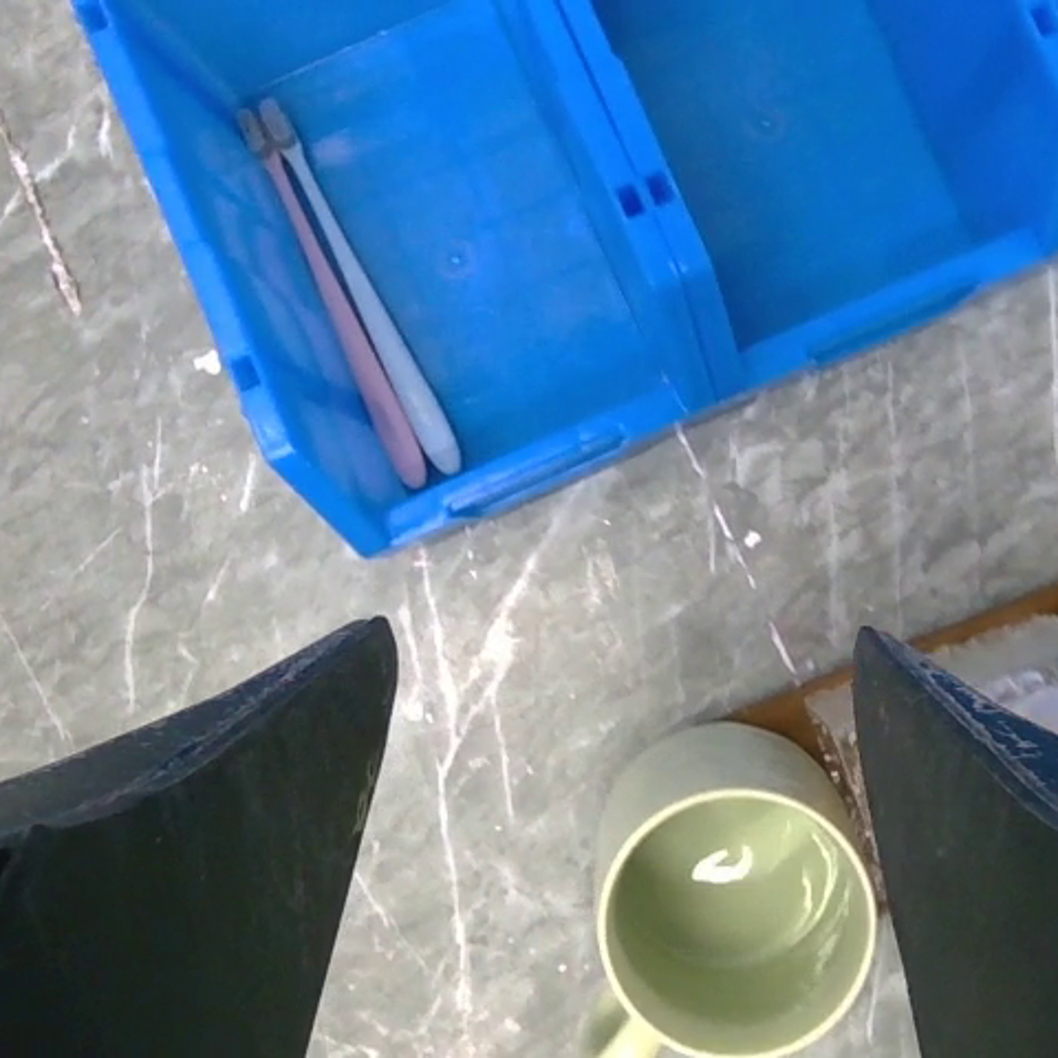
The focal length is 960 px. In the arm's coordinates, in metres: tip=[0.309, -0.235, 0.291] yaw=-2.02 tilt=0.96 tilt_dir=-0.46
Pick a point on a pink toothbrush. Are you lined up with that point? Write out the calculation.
Pink toothbrush: at (369, 373)
Spot straight below the gripper: (640, 621)
Offset right in the image ≈ -0.121 m
Offset up in the image ≈ 0.108 m
Image right, in the arm's axes = (cos(yaw), sin(yaw)) = (cos(-2.02), sin(-2.02)) = (-0.434, -0.901)
Image up, in the arm's axes = (-sin(yaw), cos(yaw)) = (0.901, -0.434)
Move = offset right · image right + offset up · image up = -0.121 · (-0.434, -0.901) + 0.108 · (0.901, -0.434) = (0.150, 0.062) m
Goal = tip + move = (0.309, -0.235) + (0.150, 0.062) = (0.459, -0.173) m
Length of the move = √(0.150² + 0.062²) = 0.162 m
Lined up (within 0.02 m)? 0.162 ≥ 0.02, so no
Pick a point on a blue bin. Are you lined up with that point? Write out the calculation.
Blue bin: at (867, 120)
Spot straight below the gripper: (640, 621)
Offset right in the image ≈ 0.099 m
Offset up in the image ≈ 0.227 m
Image right, in the arm's axes = (cos(yaw), sin(yaw)) = (cos(-2.02), sin(-2.02)) = (-0.434, -0.901)
Image up, in the arm's axes = (-sin(yaw), cos(yaw)) = (0.901, -0.434)
Move = offset right · image right + offset up · image up = 0.099 · (-0.434, -0.901) + 0.227 · (0.901, -0.434) = (0.162, -0.188) m
Goal = tip + move = (0.309, -0.235) + (0.162, -0.188) = (0.471, -0.423) m
Length of the move = √(0.162² + (-0.188)²) = 0.248 m
Lined up (within 0.02 m)? 0.248 ≥ 0.02, so no
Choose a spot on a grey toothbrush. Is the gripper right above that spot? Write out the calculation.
Grey toothbrush: at (426, 417)
Spot straight below the gripper: (640, 621)
Offset right in the image ≈ -0.095 m
Offset up in the image ≈ 0.089 m
Image right, in the arm's axes = (cos(yaw), sin(yaw)) = (cos(-2.02), sin(-2.02)) = (-0.434, -0.901)
Image up, in the arm's axes = (-sin(yaw), cos(yaw)) = (0.901, -0.434)
Move = offset right · image right + offset up · image up = -0.095 · (-0.434, -0.901) + 0.089 · (0.901, -0.434) = (0.121, 0.047) m
Goal = tip + move = (0.309, -0.235) + (0.121, 0.047) = (0.430, -0.188) m
Length of the move = √(0.121² + 0.047²) = 0.130 m
Lined up (within 0.02 m)? 0.130 ≥ 0.02, so no
